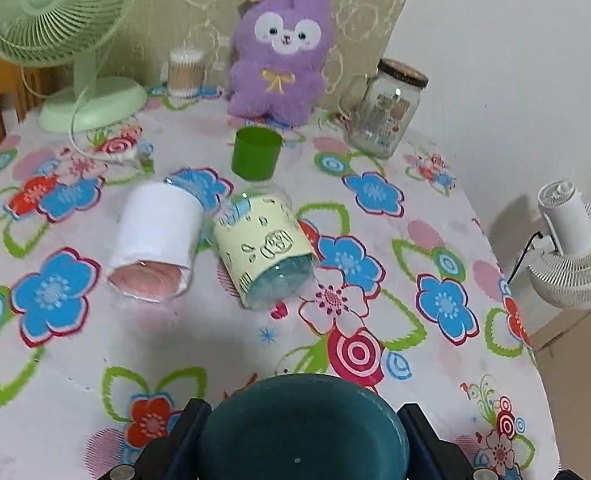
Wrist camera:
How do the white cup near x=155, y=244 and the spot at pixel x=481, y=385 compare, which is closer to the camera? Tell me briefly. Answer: The white cup near x=155, y=244 is closest.
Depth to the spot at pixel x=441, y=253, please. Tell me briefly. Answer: It's roughly 0.393m from the lens.
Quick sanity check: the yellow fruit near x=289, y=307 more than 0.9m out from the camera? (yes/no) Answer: The camera can't see the yellow fruit from here.
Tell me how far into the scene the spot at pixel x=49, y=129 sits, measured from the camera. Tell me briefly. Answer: About 0.396m.
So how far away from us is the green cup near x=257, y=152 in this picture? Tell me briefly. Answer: The depth is 0.368m.
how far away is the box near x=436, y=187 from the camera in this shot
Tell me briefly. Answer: I'd need a view that shows the box, and this one doesn't.
